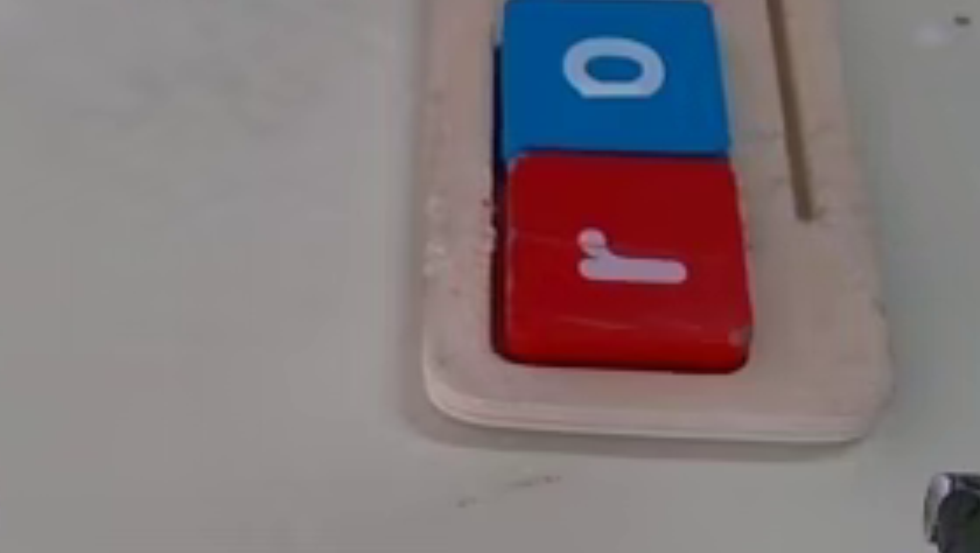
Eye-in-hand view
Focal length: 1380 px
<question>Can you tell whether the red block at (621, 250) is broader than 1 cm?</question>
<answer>Yes.</answer>
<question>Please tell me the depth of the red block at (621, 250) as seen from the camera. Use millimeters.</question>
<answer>175 mm.</answer>
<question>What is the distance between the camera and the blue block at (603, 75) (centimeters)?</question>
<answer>19 cm.</answer>
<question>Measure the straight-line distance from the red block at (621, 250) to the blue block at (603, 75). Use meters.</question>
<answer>0.03 m.</answer>
